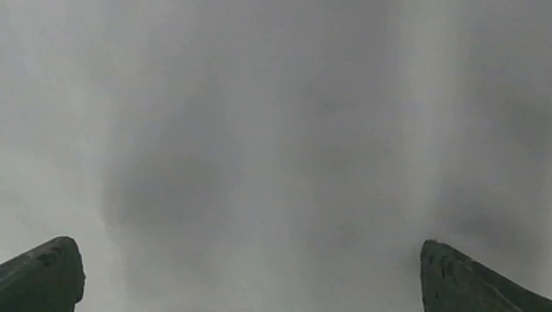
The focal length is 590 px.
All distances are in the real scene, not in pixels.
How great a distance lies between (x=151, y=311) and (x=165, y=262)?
1.7 cm

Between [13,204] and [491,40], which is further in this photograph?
[13,204]

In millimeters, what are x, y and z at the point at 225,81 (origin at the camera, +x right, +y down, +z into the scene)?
(-13, -19, 151)

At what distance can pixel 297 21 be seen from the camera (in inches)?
5.72

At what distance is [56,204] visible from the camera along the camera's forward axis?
6.60 inches

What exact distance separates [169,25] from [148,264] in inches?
2.63

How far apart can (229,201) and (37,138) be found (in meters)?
0.057

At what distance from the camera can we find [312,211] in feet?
0.508

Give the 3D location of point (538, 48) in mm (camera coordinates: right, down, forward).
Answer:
(61, -25, 137)

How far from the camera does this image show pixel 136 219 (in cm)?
16.4

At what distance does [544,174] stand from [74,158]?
123 millimetres

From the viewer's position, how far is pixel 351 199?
0.152m

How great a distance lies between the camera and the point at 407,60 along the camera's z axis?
143 millimetres

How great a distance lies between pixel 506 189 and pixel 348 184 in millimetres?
39

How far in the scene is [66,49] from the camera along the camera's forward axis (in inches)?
6.18

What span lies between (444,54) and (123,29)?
0.081m

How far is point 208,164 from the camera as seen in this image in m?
0.157

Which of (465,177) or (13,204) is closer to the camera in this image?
(465,177)

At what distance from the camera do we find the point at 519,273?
0.149 meters

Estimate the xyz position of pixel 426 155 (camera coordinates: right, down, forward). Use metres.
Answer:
(0.038, 0.000, 0.147)

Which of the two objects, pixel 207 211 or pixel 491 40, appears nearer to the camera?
pixel 491 40
